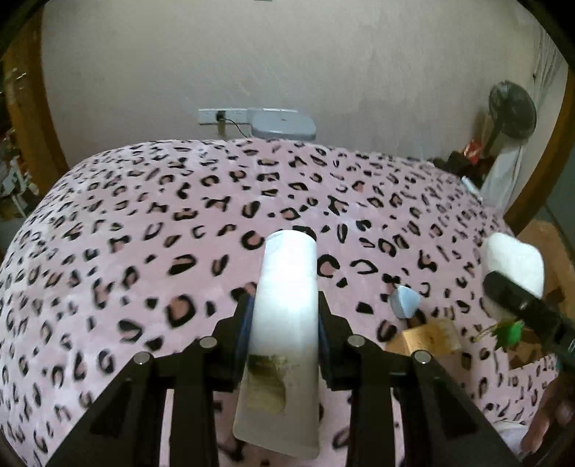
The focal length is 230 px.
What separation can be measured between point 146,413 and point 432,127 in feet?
5.036

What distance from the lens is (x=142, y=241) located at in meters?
0.269

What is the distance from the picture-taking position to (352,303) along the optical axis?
0.252 m

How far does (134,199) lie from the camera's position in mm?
335

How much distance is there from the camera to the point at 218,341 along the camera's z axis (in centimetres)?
7.7

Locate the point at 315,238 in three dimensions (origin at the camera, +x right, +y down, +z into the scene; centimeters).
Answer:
(3.9, 0.7, 31.0)

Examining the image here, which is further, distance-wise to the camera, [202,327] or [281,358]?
[202,327]

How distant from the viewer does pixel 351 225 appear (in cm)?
34.9

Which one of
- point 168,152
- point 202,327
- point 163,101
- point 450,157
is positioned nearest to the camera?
point 202,327

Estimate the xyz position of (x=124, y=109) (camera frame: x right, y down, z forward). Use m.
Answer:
(-0.896, -0.702, 0.864)

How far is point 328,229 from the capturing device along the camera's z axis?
12.77 inches

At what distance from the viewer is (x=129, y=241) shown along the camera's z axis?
0.865 feet

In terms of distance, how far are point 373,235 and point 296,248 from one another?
26.6 cm

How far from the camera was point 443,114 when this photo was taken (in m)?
0.970

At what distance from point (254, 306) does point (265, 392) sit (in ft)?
0.132

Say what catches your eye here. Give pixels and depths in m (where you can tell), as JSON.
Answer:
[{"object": "tan box", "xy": [427, 338], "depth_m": 0.190}, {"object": "white tube", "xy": [284, 299], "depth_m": 0.092}, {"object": "pink leopard-print cloth", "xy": [149, 223], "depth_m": 0.297}, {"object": "small blue-grey wedge", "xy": [405, 299], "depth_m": 0.245}, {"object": "wall socket", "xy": [222, 116], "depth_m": 0.999}, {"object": "fan", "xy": [511, 109]}]

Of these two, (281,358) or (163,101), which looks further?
(163,101)

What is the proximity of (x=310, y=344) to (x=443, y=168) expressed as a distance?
1479 millimetres
